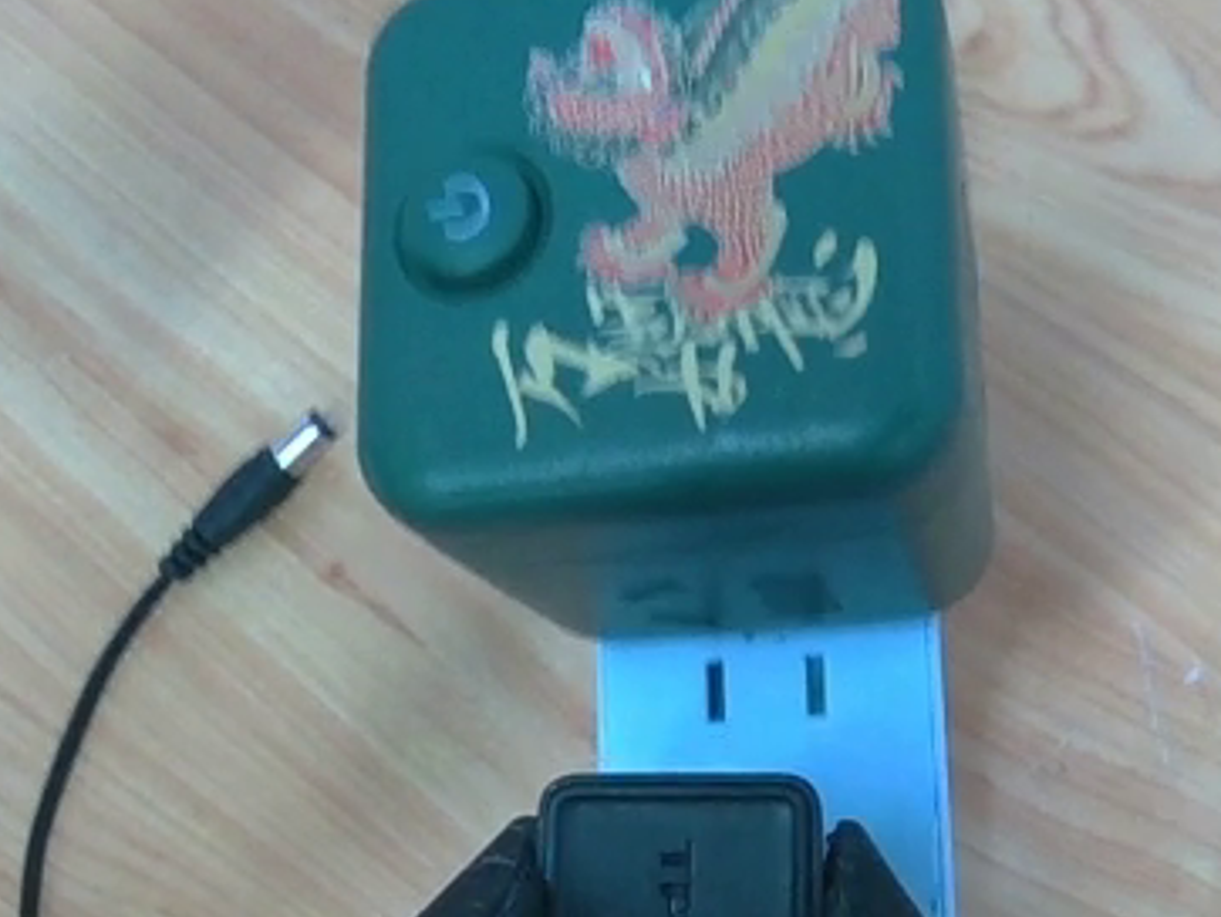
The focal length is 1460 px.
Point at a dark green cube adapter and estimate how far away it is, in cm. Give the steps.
Location: (672, 419)
Opposite edges: (363, 305), (972, 262)
Span in the image = √((972 − 363)² + (305 − 262)²) = 611 px
True span ≈ 5.6 cm
Depth = focal length × true span / span in the image = 1460 × 5.6 / 611 = 13.4 cm
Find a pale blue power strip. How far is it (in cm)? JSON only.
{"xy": [861, 746], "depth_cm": 18.0}
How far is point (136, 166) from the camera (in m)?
0.245
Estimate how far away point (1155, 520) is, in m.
0.205
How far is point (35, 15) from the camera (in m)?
0.255
